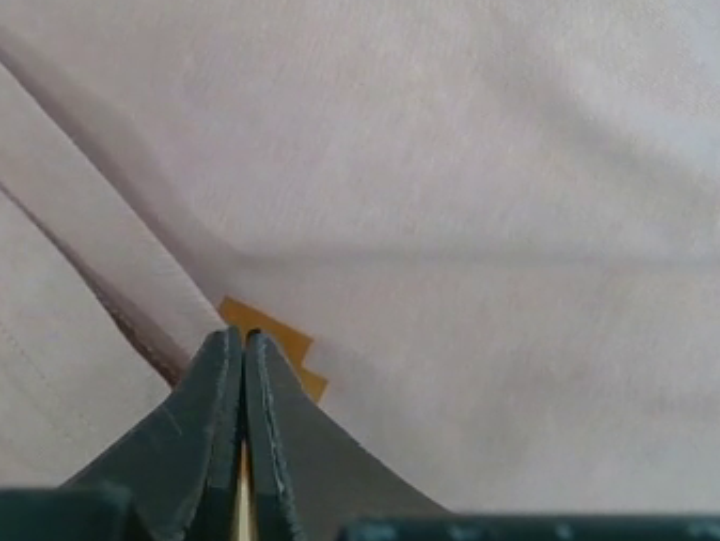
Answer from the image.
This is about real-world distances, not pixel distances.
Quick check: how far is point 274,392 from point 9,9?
0.104 m
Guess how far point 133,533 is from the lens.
0.037 m
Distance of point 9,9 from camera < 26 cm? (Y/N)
Y
